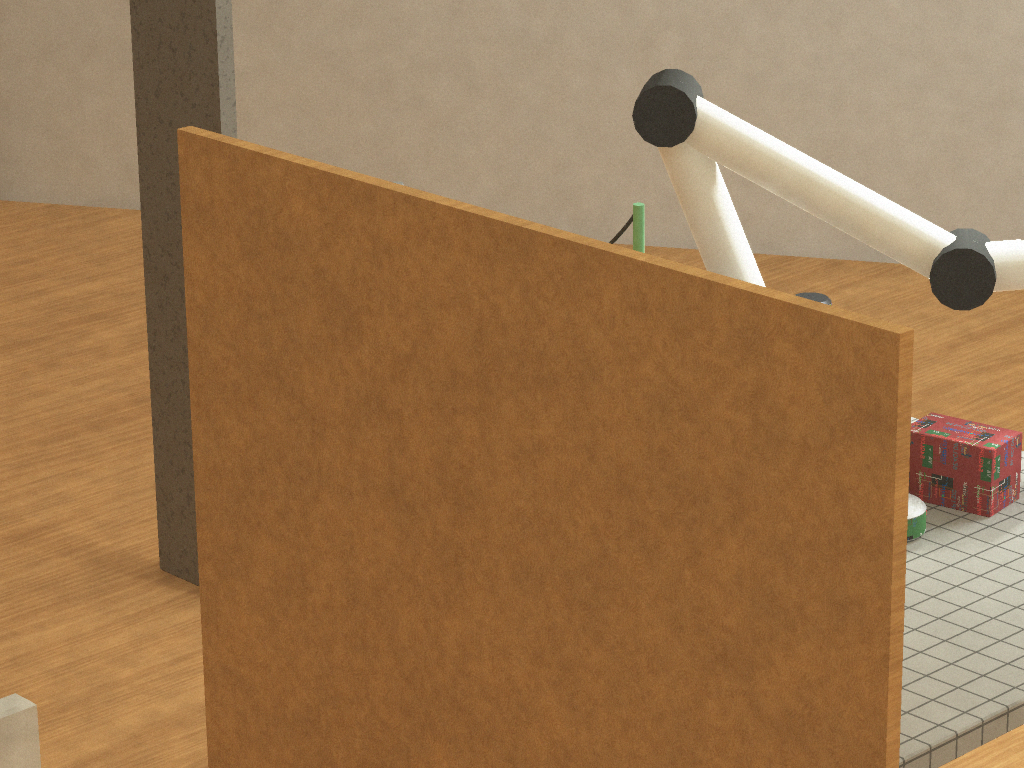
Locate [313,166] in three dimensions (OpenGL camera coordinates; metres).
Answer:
(-0.214, 0.235, -3.295)

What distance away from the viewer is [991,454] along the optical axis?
3.466 metres

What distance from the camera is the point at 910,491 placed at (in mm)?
3546

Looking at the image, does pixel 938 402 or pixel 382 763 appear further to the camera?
pixel 938 402

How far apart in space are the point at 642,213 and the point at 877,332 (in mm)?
529

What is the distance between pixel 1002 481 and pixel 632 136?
123.49 inches

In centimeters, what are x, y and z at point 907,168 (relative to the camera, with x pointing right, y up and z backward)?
(83.0, 45.2, -641.1)

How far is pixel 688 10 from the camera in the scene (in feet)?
21.096

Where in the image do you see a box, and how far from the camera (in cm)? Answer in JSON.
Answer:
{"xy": [964, 464], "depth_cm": 349.1}

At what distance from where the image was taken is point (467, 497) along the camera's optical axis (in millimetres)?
3235

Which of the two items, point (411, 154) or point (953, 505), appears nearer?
point (953, 505)

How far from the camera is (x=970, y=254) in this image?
11.685 ft

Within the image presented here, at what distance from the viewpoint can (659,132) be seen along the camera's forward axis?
3651mm

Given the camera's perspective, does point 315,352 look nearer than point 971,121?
Yes

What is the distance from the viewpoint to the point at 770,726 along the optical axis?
117.38 inches

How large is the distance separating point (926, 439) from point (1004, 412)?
2.137 metres

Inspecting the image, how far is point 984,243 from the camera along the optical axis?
3603 millimetres

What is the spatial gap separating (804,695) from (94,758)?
1639mm
